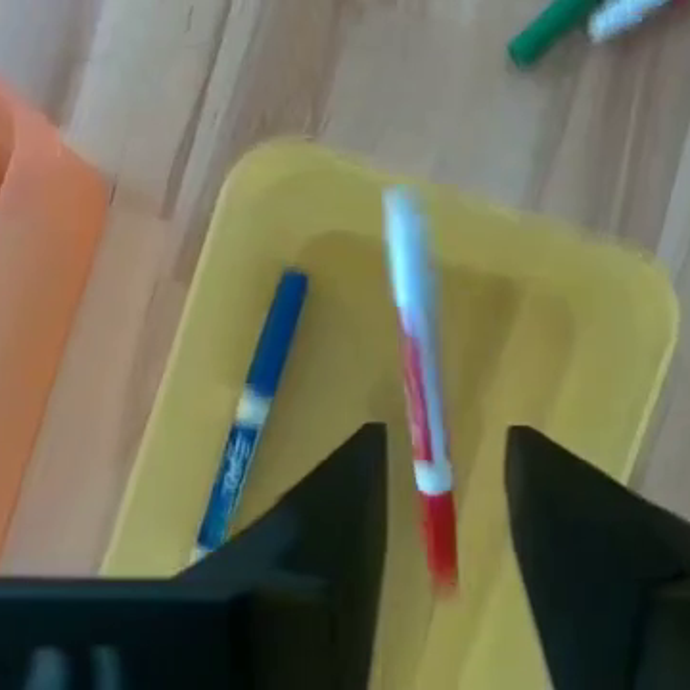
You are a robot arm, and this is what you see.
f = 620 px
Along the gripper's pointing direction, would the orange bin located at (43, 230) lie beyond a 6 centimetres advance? Yes.
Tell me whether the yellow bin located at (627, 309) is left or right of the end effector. Right.
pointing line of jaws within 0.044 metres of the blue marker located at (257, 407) No.
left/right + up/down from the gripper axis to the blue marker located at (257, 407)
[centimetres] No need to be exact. Left by 6 centimetres, down by 4 centimetres.
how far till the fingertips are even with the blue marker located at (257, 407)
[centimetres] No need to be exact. 10 centimetres.
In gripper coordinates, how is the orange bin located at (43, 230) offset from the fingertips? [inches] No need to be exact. Left by 5 inches, up by 1 inch, forward by 4 inches.
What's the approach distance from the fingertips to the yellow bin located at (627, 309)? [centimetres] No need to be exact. 8 centimetres.
